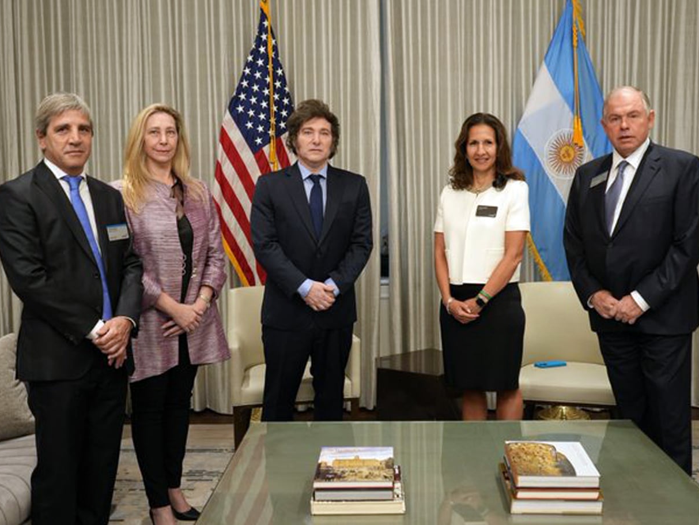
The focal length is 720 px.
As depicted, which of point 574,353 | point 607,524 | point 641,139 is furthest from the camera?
point 574,353

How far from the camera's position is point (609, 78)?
4.53 m

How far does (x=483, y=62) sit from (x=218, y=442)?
9.28ft

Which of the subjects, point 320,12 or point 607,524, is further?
point 320,12

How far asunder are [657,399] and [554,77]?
2320mm

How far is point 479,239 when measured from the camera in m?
3.26

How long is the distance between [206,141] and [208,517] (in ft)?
10.5

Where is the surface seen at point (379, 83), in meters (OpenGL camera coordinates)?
(0.19, 1.13, -4.57)

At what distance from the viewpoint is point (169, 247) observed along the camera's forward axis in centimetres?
283

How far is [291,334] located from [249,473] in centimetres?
103

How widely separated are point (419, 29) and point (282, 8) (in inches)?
34.7

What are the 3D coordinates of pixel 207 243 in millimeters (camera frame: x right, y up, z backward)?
(-591, 78, -3009)

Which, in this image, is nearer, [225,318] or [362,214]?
[362,214]

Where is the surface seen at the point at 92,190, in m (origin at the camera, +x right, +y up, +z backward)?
(-0.90, 0.25, -2.52)

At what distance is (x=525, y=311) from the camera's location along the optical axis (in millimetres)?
4060

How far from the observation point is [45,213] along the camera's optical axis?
7.66ft

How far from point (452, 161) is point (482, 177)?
1286 millimetres

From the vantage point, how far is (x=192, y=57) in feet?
15.1

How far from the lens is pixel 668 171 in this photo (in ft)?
9.16

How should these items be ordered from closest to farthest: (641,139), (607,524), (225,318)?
(607,524)
(641,139)
(225,318)

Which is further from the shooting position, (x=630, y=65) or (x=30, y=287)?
(x=630, y=65)

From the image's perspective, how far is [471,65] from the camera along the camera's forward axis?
15.0ft

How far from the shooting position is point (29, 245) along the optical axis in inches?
90.7
